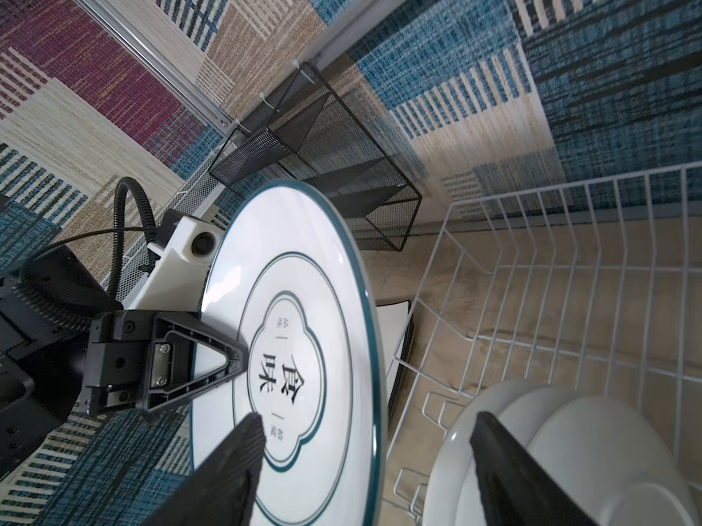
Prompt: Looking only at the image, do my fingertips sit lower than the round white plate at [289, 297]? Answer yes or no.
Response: yes

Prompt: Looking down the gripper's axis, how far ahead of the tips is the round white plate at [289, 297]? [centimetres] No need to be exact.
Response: 8 cm

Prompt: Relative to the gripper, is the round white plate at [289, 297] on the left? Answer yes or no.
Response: yes

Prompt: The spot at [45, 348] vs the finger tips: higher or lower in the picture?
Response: higher

